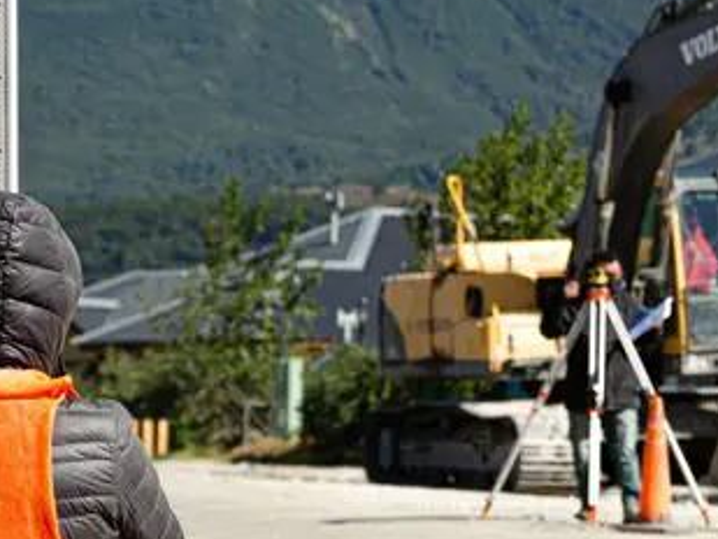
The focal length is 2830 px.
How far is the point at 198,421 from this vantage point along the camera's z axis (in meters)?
42.3

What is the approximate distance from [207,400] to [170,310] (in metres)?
4.69

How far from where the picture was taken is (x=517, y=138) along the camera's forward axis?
39908 millimetres

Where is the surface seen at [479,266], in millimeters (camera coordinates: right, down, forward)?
(1240, -36, 29008)

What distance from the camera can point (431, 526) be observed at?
1721 cm

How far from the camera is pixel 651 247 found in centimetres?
2699

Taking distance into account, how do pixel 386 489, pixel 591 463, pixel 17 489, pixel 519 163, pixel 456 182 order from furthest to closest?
1. pixel 519 163
2. pixel 456 182
3. pixel 386 489
4. pixel 591 463
5. pixel 17 489

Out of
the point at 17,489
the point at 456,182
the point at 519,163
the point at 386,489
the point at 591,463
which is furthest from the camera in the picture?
the point at 519,163

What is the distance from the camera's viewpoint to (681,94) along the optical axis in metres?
25.7

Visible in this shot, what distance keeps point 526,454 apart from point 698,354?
2.02 m

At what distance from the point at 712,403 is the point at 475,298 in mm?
3560

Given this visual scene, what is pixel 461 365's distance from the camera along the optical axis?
2869cm

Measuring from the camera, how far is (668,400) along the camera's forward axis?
26.1m

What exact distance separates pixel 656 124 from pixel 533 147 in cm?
1377

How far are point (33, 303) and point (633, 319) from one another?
45.2 feet

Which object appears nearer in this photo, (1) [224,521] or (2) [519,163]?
(1) [224,521]

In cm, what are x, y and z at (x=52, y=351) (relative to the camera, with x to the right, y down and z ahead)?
(-58, 16, 538)

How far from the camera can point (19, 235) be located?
207 inches

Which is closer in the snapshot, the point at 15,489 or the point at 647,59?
the point at 15,489

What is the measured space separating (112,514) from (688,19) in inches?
819

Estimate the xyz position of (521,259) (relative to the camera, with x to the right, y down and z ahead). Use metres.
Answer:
(1.68, -0.11, 29.24)

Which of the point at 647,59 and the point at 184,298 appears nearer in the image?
the point at 647,59

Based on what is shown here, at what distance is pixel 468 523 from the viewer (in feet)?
57.0
